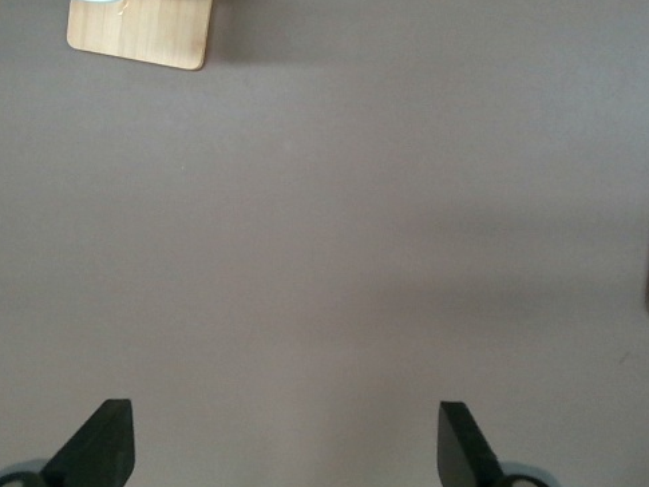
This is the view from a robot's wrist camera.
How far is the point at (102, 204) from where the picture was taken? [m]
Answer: 0.635 meters
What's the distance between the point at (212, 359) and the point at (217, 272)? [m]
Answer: 0.116 meters
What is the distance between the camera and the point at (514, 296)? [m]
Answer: 0.642 meters
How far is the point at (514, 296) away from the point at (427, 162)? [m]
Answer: 0.198 meters
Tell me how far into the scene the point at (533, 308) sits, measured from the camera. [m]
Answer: 0.644 meters
